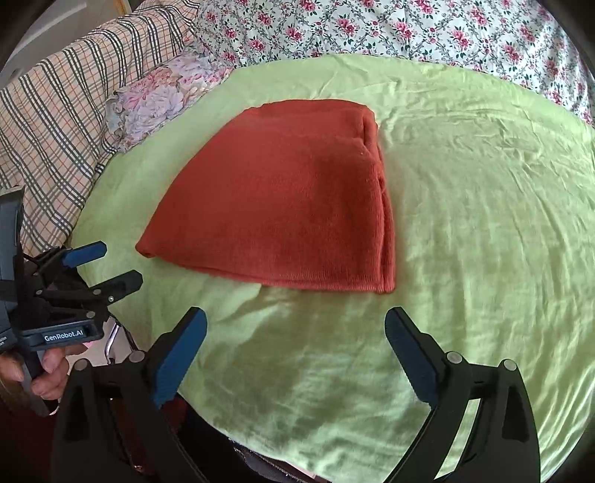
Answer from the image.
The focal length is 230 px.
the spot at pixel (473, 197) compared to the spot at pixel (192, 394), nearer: the spot at pixel (192, 394)
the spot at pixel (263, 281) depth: 160 mm
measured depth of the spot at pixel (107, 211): 292 mm
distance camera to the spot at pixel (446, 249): 132 mm
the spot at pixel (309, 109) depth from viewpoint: 284 mm
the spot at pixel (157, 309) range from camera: 157 mm
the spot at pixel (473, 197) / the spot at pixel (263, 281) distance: 192 mm
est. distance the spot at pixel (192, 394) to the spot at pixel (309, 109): 353 mm
